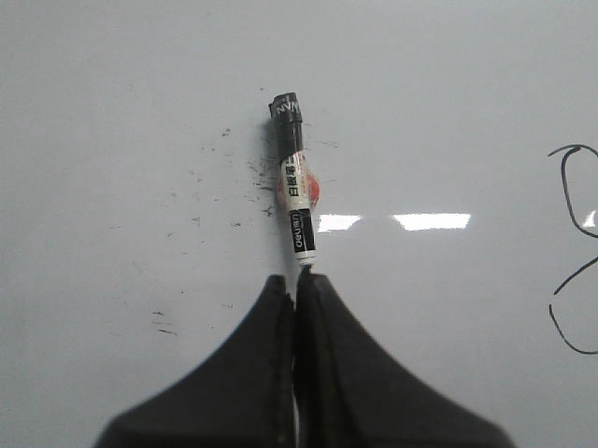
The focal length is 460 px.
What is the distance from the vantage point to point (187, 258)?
0.323 metres

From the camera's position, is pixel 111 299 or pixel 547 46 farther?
pixel 547 46

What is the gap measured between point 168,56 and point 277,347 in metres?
0.301

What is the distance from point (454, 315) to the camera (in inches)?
12.68

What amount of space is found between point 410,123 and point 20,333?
31.0 centimetres

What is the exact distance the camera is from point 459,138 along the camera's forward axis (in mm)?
336

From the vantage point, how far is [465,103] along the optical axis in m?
0.339

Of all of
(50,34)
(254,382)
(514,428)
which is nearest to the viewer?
(254,382)

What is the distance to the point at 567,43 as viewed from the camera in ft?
1.136

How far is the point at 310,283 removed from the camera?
116 millimetres

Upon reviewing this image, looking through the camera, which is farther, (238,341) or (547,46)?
(547,46)

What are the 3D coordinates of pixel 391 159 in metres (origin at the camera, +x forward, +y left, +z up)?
(0.334, -0.066, 0.032)

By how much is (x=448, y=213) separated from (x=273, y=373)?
0.917 feet

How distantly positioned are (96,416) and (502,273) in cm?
29.7

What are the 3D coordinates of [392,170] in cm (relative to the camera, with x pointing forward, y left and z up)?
(33.3, -6.8, 2.4)

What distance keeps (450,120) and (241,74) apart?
0.517 feet

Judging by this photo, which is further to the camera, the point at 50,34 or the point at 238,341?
the point at 50,34

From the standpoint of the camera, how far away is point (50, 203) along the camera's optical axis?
12.81 inches

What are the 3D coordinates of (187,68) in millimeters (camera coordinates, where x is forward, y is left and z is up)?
(338, 83, 99)

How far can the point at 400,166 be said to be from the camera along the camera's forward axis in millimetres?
333

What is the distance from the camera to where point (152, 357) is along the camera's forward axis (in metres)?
0.316

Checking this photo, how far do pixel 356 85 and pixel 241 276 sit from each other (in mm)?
163

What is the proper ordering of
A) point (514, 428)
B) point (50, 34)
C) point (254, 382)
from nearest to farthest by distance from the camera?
point (254, 382), point (514, 428), point (50, 34)
